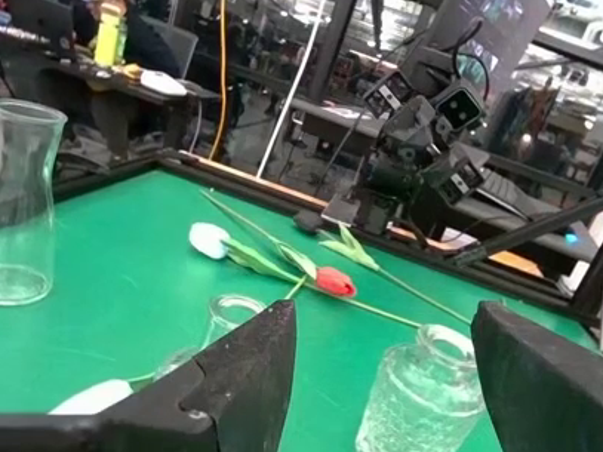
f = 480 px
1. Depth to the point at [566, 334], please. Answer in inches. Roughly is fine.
approximately 26 inches
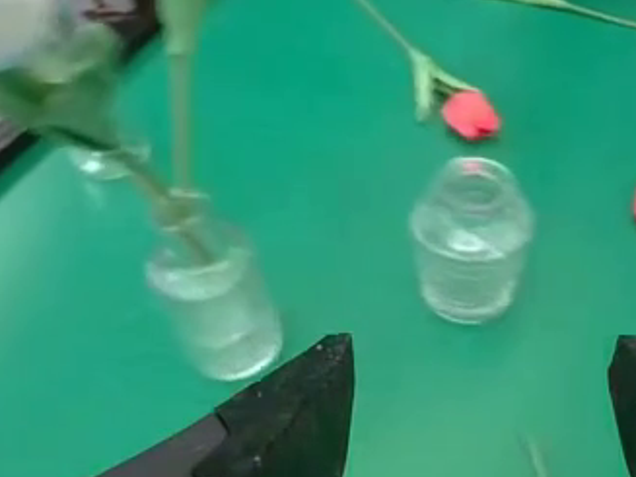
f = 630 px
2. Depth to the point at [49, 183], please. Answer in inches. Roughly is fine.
approximately 22 inches
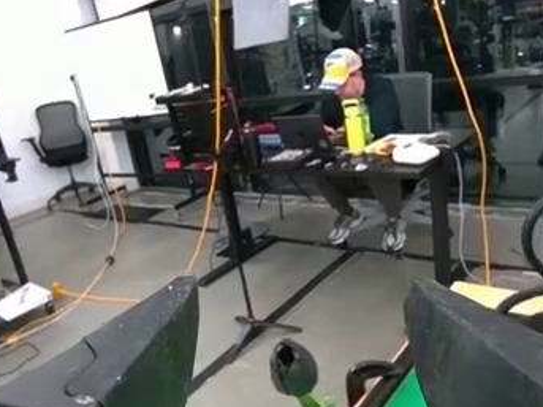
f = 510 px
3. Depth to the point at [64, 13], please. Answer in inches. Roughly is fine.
approximately 197 inches
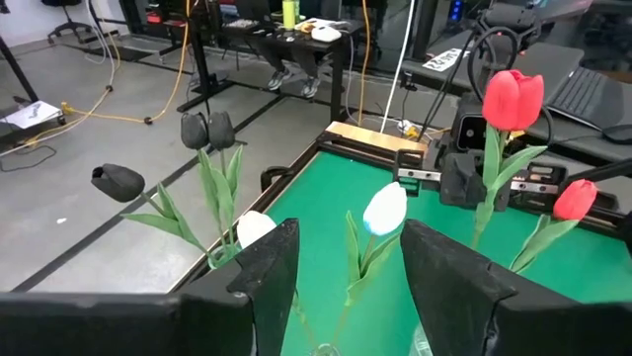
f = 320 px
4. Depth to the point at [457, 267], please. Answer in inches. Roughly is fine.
approximately 3 inches
